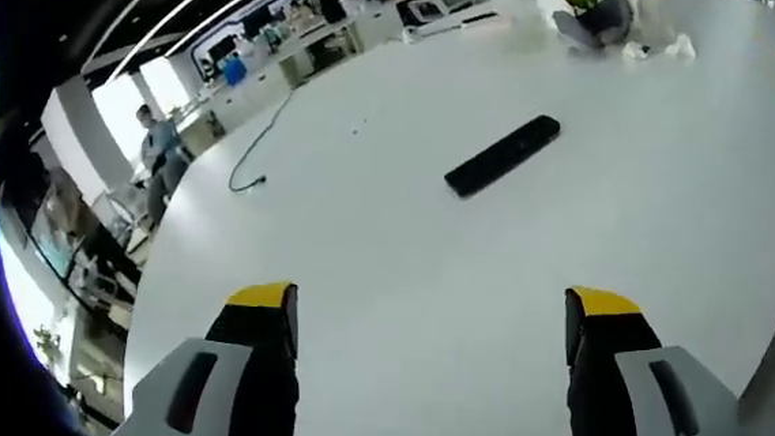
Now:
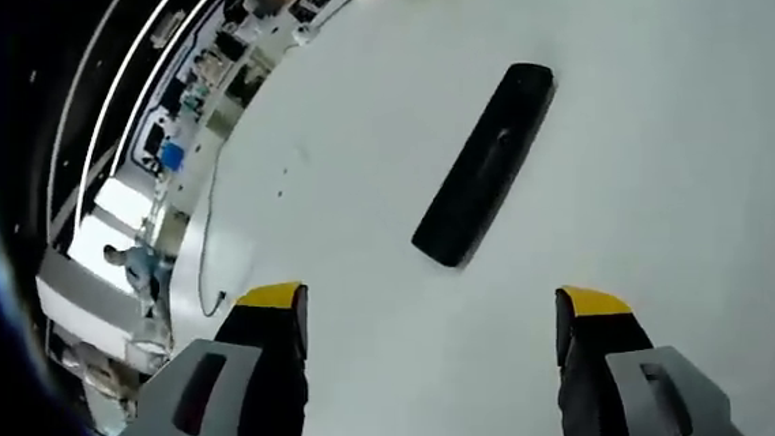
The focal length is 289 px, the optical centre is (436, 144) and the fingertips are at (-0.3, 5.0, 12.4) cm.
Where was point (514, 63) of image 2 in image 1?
[543, 114]
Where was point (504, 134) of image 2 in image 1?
[521, 146]
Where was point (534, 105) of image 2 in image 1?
[542, 140]
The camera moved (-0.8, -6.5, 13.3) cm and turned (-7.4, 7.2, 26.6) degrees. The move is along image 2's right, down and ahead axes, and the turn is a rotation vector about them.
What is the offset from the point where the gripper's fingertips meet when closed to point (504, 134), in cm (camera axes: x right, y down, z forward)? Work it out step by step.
In image 1: (521, 146)
Lens distortion: small
Corrected for the turn = (521, 146) rotated by (7.4, -7.2, -26.6) degrees = (469, 80)
Parallax in y = 80 - 134 = -54 px
Pixels from centre = 80 - 144 = -64 px
Depth = (focal length * move down - pixels from centre * move ahead) / parallax = (289 * (-6.5) - (-64) * 13.3) / (-54) = (-1878.5 - (-851.2)) / (-54) = -1027.3 / (-54) = 19.0 cm
Right of the camera = (x - centre x) * depth / focal length = (504 - 436) * 19.0 / 289 = 4.5 cm
Down from the camera = (y - centre y) * depth / focal length = (134 - 144) * 19.0 / 289 = -0.7 cm
Offset = (right, down, depth) - fingertips = (4.5, -0.7, 19.0) - (-0.3, 5.0, 12.4) = (4.8, -5.7, 6.6) cm
Between the fingers? no
